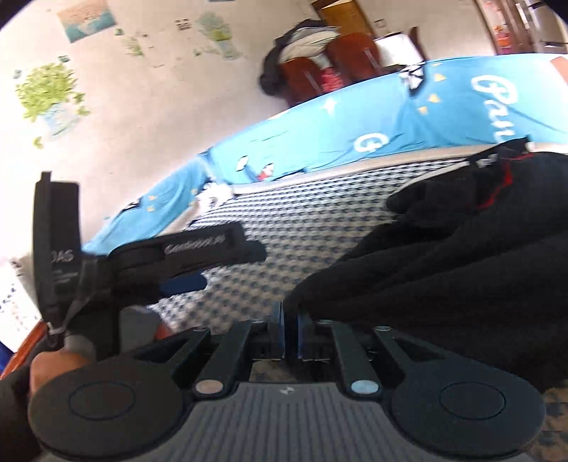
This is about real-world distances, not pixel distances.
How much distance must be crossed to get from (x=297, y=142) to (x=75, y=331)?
2.048 ft

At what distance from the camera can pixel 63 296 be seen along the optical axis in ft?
0.329

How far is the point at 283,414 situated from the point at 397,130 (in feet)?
1.752

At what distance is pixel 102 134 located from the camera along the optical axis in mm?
939

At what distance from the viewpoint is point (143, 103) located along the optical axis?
42.27 inches

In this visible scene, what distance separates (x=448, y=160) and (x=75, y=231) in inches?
20.17

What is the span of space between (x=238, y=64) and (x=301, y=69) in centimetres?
44.3

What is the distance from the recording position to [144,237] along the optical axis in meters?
0.697

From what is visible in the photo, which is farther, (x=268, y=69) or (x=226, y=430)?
(x=268, y=69)

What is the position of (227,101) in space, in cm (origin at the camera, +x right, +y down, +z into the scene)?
(-36.7, -91.4, 145.2)

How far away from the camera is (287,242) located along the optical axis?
17.57 inches

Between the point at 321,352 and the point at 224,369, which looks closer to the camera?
the point at 224,369

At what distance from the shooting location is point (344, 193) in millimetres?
480

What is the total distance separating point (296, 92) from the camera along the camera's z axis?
1635 mm

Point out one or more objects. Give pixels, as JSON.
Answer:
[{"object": "black garment", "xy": [462, 270]}]

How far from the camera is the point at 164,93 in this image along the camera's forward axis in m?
1.152

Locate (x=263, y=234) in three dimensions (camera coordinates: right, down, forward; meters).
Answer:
(-0.045, -0.025, 0.516)

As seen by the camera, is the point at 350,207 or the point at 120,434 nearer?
the point at 120,434
